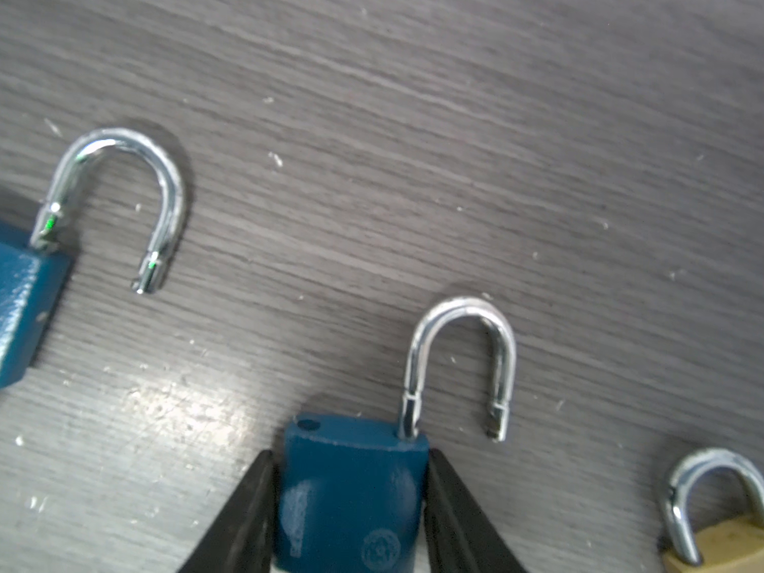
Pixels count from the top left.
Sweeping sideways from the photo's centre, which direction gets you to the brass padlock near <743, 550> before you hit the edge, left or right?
right
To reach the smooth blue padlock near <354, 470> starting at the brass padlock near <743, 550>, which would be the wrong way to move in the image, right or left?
right
